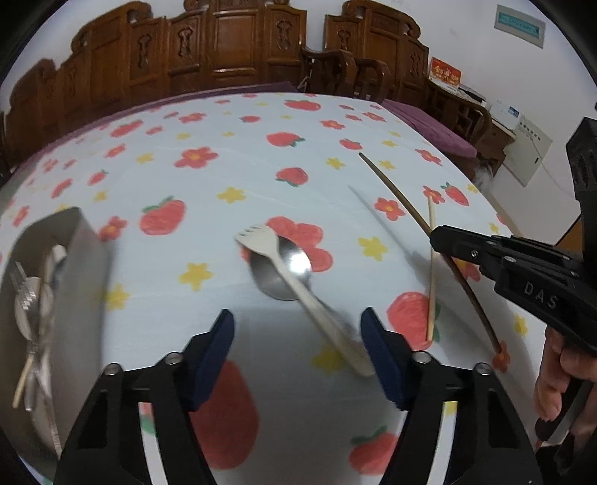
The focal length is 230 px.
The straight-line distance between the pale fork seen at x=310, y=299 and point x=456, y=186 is 32.1 centimetres.
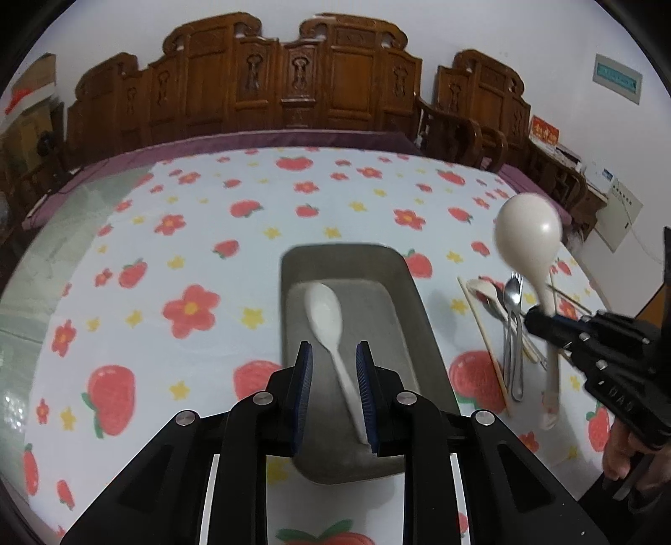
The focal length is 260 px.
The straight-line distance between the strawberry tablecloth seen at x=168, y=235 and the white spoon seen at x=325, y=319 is 27.7 centimetres.
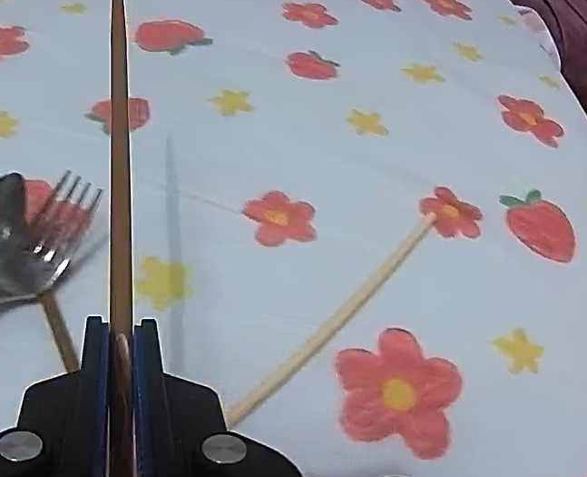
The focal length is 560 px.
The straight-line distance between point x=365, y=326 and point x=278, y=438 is 6.3 centimetres.
